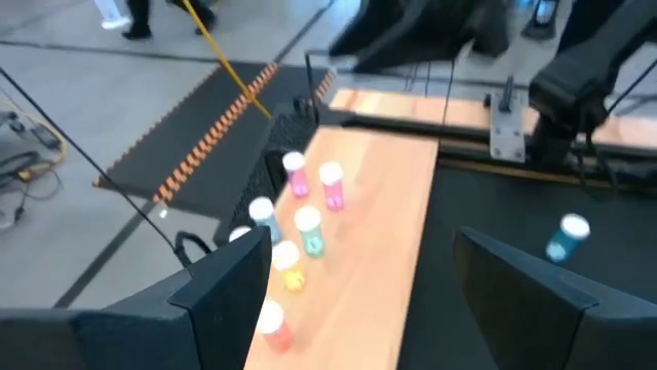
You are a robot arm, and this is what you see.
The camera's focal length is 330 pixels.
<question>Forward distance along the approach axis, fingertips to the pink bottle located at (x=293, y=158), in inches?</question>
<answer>About 12 inches.</answer>
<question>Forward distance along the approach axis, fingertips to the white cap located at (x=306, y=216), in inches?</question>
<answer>About 9 inches.</answer>
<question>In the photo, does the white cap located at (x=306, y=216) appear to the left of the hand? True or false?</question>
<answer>True.</answer>
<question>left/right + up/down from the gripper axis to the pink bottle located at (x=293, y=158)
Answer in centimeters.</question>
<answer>6 centimeters to the left; 5 centimeters down.</answer>
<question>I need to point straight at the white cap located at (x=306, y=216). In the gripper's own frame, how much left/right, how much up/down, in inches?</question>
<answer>1 inch to the left; 4 inches down.</answer>
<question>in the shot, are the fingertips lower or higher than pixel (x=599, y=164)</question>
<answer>The fingertips are lower in the shot.</answer>
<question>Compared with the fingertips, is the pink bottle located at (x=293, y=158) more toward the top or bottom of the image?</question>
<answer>The pink bottle located at (x=293, y=158) is nearer the top of the image than the fingertips.</answer>
